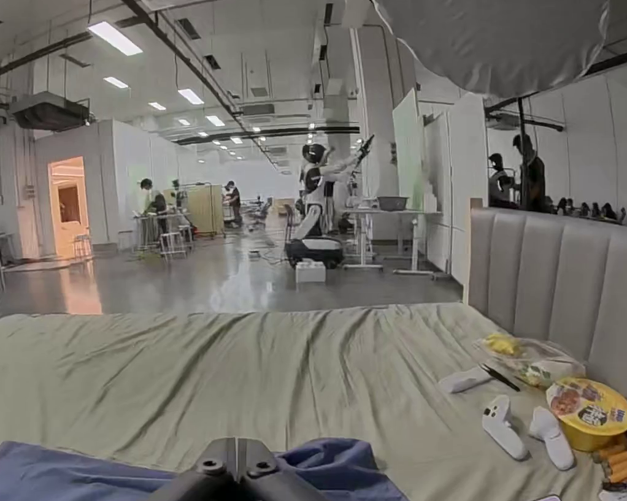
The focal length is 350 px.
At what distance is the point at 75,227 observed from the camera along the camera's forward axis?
6399 millimetres

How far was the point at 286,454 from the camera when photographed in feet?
1.443

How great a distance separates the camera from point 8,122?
5155mm

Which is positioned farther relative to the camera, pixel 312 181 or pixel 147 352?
pixel 312 181

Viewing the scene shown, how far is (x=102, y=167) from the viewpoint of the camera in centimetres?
620.8

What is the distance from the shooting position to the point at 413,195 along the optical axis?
4.060 metres

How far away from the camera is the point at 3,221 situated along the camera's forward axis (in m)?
5.360

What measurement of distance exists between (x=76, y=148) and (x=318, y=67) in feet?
18.111

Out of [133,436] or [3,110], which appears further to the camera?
[3,110]

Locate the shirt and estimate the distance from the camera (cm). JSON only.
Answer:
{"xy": [61, 492], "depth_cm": 31.5}

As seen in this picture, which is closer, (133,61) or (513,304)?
(513,304)

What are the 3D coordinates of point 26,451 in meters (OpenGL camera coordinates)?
(-0.473, -0.335, -0.375)

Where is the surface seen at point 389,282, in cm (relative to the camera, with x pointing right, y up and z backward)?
(79.7, -31.6, -360.6)

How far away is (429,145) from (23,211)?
7643 millimetres

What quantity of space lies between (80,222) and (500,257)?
25.742 ft

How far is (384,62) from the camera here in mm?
5706

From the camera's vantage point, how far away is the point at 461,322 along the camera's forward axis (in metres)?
1.040

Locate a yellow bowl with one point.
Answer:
(590, 414)

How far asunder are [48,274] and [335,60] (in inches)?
272.11
